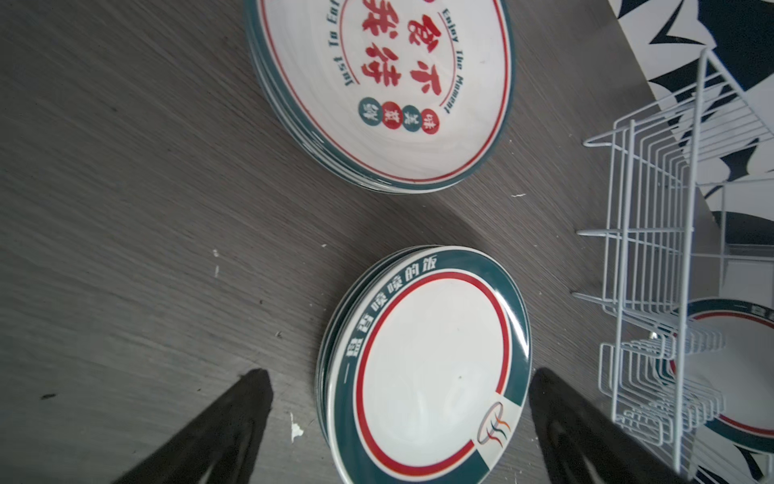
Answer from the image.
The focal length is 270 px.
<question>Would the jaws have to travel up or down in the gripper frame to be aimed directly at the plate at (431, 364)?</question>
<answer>It's down in the gripper's frame.</answer>
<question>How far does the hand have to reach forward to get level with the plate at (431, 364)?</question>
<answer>0.080 m ahead.</answer>
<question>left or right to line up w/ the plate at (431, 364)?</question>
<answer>For the plate at (431, 364), it's right.</answer>
